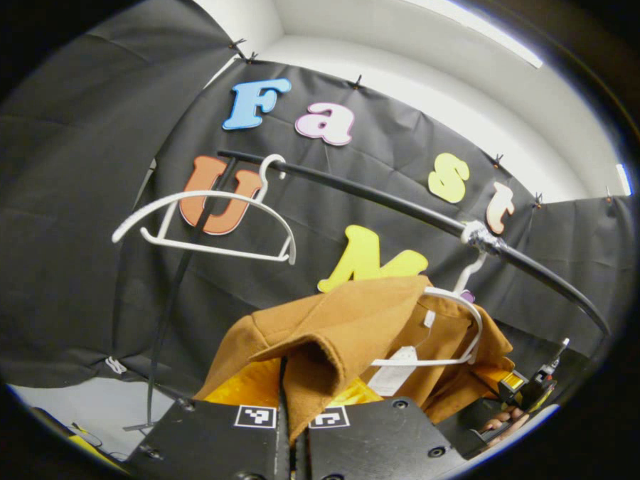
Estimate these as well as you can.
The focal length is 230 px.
the surface at 201,375 ↔ the black rail at 382,200 distance:
109.5 cm.
the surface at 195,382 camera distance:
77.7 cm.
the surface at 121,165–the surface at 347,89 distance:
103.4 cm.
the black rail at 382,200 range from camera:
24.6 cm.
the surface at 201,375 distance from viewpoint:
77.2 cm.
